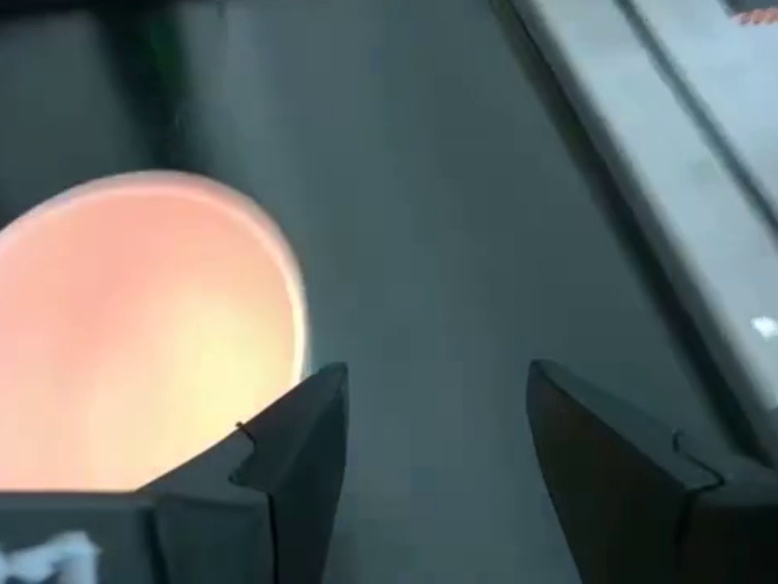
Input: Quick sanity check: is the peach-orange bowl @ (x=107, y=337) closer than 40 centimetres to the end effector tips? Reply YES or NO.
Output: YES
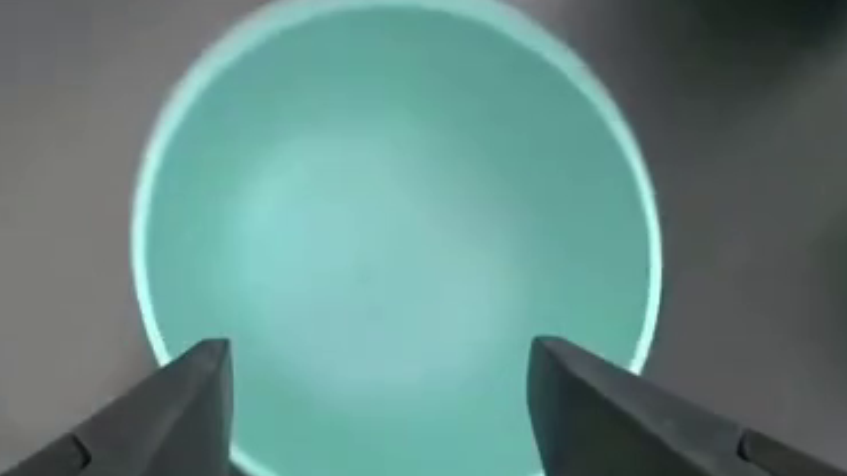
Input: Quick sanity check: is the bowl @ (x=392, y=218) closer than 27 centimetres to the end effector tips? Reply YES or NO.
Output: YES
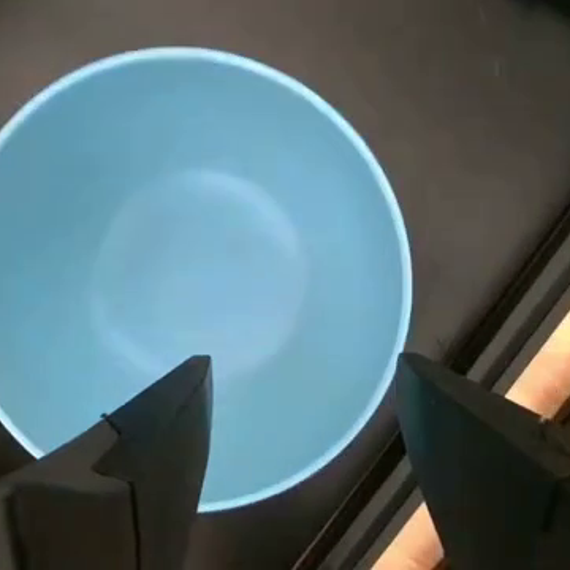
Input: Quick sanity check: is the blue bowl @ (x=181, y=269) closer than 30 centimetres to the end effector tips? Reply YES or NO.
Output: YES
